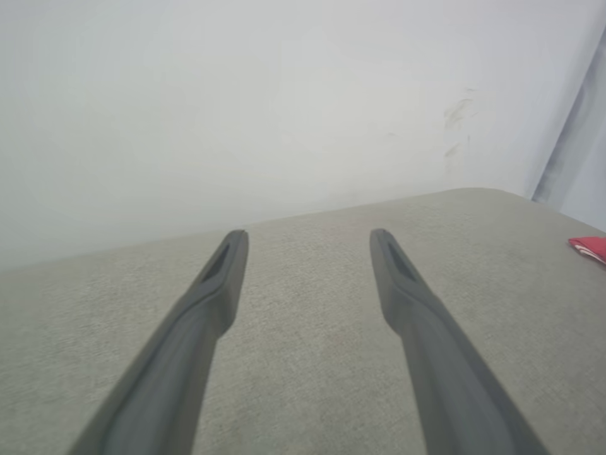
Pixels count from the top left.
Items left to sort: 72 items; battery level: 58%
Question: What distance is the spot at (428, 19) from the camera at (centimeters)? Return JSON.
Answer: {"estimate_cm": 54.4}

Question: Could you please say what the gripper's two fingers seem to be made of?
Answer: They seem to be made of smooth grey plastic or rubber.

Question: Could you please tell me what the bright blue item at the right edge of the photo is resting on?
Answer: It's red, and rests on the grey surface.

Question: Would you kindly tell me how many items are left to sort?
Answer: 72 items

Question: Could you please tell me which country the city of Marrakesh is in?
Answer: Morocco

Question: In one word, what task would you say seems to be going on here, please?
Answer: Unclear

